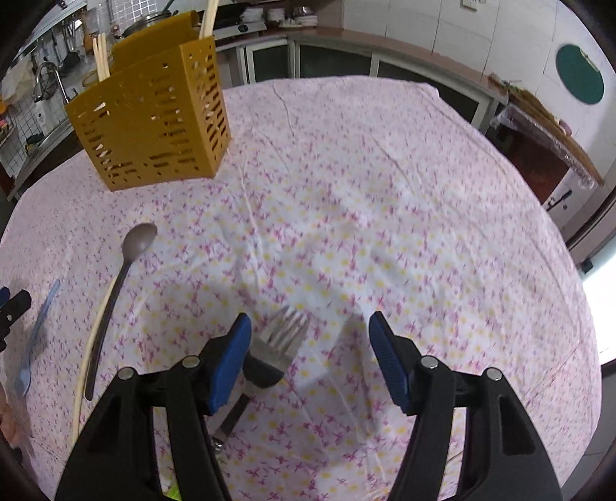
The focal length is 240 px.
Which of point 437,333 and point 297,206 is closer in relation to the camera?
point 437,333

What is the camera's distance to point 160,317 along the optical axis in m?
0.137

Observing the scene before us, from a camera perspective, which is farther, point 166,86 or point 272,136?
point 272,136

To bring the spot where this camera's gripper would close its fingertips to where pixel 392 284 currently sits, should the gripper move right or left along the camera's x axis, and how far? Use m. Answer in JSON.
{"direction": "right", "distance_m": 0.055}

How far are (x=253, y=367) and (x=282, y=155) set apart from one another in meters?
0.190

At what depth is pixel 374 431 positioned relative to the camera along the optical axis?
0.103 metres

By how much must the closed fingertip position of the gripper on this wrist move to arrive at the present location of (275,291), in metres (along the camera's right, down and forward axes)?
(-0.022, -0.012, 0.020)

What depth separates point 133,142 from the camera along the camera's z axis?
160mm

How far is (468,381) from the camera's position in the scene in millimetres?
65

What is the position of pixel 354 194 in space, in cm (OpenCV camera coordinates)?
(3.8, -4.9, 19.0)

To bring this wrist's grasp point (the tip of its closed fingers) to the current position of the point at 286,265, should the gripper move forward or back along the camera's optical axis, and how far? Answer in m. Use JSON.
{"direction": "forward", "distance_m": 0.029}

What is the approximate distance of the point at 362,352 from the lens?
12.9 centimetres

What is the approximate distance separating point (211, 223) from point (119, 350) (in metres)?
0.126

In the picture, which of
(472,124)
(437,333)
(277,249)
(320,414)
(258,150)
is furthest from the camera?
(472,124)

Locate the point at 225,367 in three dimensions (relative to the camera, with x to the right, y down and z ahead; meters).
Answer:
(-0.031, 0.043, 0.078)

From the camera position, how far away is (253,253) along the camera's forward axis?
16.4 cm

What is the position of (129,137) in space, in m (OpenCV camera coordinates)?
(-0.167, -0.108, 0.154)

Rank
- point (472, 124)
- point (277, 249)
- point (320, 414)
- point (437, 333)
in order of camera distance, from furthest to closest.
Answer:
point (472, 124) > point (277, 249) > point (437, 333) > point (320, 414)

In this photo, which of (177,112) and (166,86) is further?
(177,112)

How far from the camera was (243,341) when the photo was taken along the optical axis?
0.102 m

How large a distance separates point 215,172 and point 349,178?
127mm

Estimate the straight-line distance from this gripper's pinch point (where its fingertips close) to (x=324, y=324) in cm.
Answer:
1.4

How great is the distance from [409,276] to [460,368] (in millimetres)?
75

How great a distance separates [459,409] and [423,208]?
160mm

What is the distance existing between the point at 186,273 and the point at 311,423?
5.08 inches

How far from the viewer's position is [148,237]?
0.168 metres

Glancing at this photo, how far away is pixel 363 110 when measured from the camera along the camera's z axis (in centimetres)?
27.7
